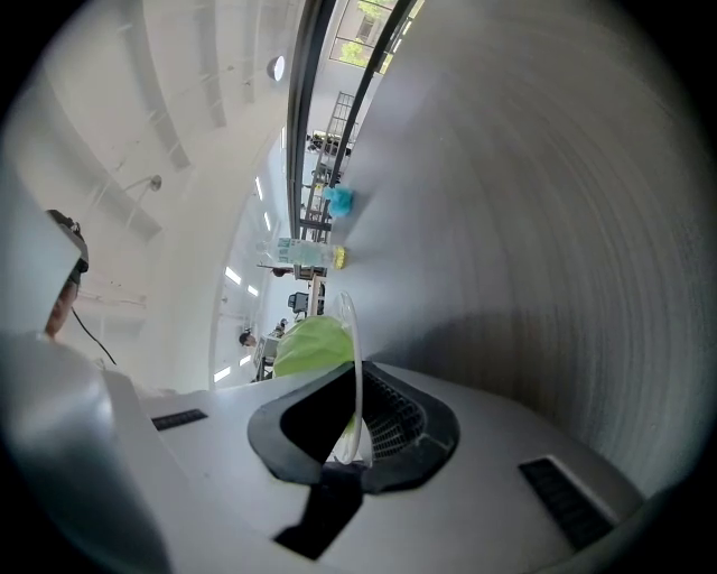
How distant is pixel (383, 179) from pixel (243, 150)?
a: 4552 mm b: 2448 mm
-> a: 4552 mm
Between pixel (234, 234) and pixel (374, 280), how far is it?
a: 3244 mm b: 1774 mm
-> a: 3244 mm
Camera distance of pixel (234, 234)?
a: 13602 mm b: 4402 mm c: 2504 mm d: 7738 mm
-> c: 2504 mm
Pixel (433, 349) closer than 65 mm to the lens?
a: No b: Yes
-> a: No
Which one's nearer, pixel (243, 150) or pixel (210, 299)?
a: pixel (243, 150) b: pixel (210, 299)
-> b: pixel (210, 299)
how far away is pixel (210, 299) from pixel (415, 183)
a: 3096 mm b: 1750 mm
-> a: 3096 mm
